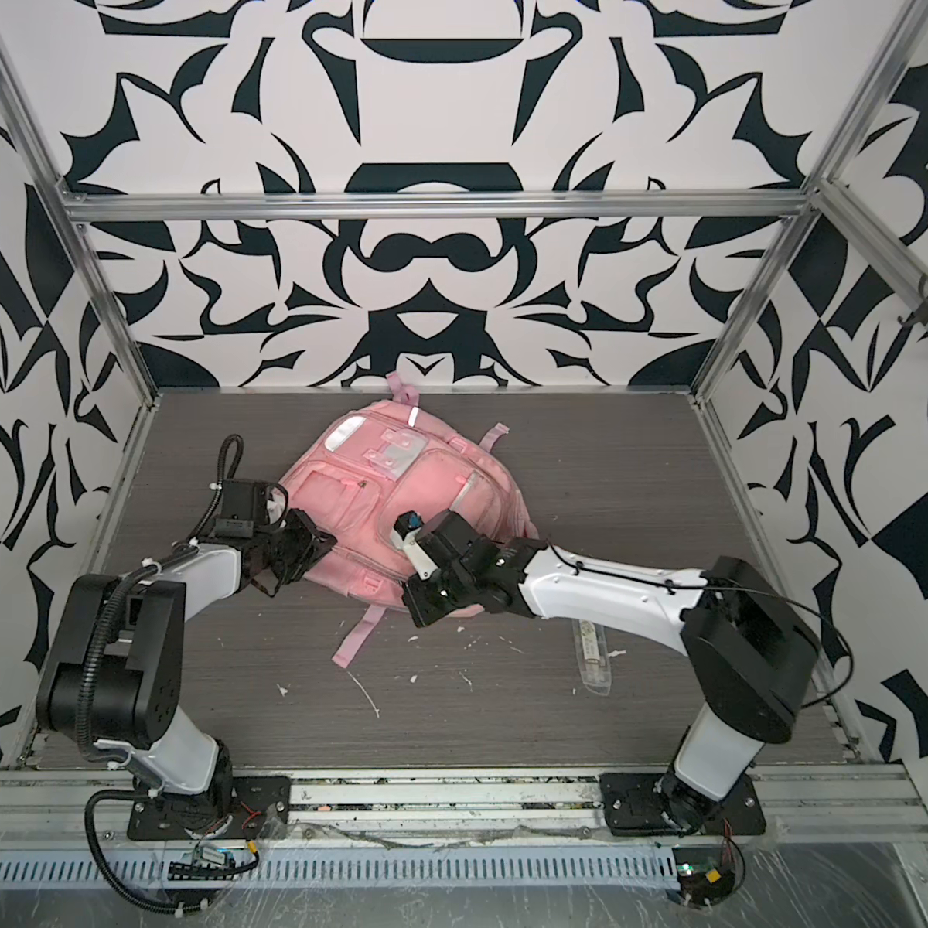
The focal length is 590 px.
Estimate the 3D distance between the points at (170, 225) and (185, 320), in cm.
19.9
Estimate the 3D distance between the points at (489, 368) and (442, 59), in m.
0.593
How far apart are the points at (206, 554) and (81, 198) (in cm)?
66.7
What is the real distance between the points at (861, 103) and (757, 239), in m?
0.231
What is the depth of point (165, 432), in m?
1.208
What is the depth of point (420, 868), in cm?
71.7
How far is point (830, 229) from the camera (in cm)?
88.2
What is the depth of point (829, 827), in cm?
74.6
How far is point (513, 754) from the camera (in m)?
0.802
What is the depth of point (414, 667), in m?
0.879
